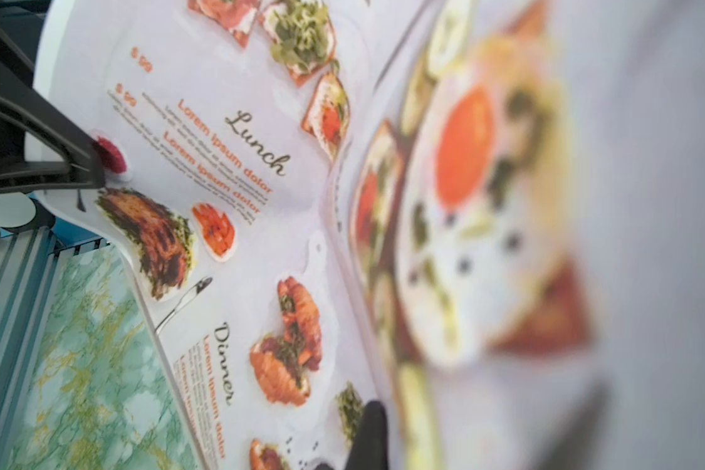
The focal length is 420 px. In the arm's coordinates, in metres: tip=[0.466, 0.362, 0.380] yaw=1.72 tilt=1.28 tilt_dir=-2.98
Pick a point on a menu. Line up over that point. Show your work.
Menu: pixel (299, 56)
Spot straight below the gripper: below the image
Offset right in the image ≈ -0.027 m
Offset up in the image ≈ 0.103 m
Image right, in the arm's axes = (cos(yaw), sin(yaw)) = (cos(1.72), sin(1.72)) = (-0.149, 0.989)
Image up, in the arm's axes = (-sin(yaw), cos(yaw)) = (-0.989, -0.149)
Move = offset right × image right + offset up × image up = -0.027 × (-0.149, 0.989) + 0.103 × (-0.989, -0.149) = (-0.098, -0.042) m
Goal = tip + move = (0.466, 0.362) + (-0.098, -0.042) = (0.368, 0.320) m
Length of the move = √((-0.098)² + (-0.042)²) = 0.107 m
Lined up before moving (within 0.02 m)? 0.107 ≥ 0.02, so no
